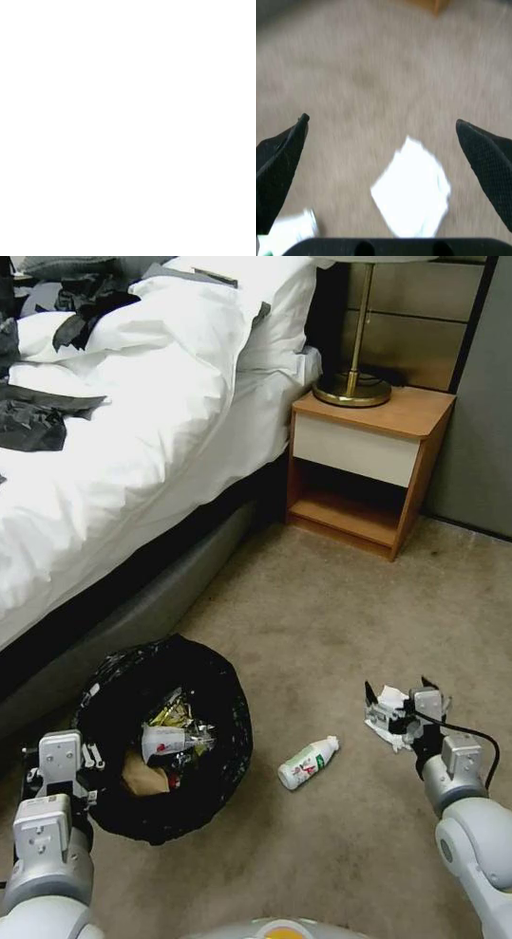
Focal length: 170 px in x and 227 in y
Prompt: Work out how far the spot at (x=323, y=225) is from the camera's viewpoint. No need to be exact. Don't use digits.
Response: Two hundred seventy millimetres.

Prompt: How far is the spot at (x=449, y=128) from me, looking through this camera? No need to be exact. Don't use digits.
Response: Three hundred ninety-one millimetres.

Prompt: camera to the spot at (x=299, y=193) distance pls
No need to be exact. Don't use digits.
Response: Two hundred eighty-nine millimetres.

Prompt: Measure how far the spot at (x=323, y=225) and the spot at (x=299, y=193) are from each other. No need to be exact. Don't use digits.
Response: Sixty-one millimetres.

